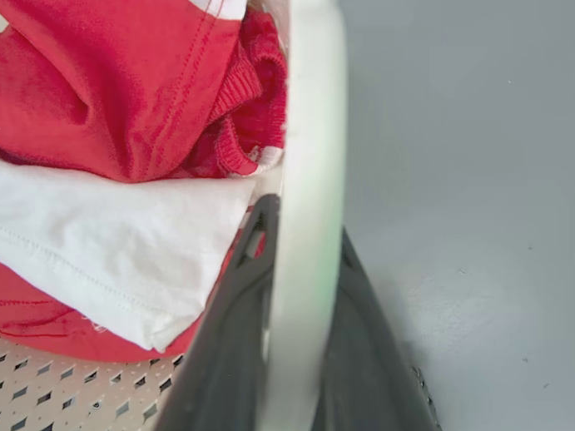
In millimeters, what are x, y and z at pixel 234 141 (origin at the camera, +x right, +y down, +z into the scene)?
(-29, -40, 214)

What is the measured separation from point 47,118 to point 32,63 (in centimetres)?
3.2

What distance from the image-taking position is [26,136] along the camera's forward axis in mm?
183

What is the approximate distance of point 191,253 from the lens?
0.195 meters

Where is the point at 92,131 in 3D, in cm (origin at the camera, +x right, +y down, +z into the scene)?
(-8.9, -3.8, 18.2)

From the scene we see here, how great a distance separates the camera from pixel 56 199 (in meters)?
0.187

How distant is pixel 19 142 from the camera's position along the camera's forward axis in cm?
18.4

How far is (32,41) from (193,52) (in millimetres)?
76

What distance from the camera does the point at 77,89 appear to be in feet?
0.590

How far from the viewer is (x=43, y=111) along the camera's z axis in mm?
181

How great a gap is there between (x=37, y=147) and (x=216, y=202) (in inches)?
3.39

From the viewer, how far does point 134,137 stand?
0.634ft

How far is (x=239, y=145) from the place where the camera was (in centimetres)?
22.4

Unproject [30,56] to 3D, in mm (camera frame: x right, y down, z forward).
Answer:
(-123, -76, 187)

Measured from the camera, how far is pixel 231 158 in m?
0.215
